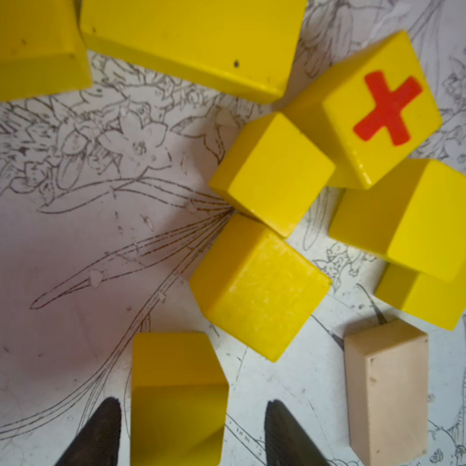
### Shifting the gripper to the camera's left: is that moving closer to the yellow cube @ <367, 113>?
No.

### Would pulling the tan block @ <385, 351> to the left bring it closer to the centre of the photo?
Yes.

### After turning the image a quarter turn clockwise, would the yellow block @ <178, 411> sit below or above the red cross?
Above.

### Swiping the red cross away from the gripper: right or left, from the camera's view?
Right.

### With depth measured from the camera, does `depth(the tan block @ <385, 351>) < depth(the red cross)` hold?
No.

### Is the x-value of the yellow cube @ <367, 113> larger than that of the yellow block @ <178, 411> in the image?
Yes.

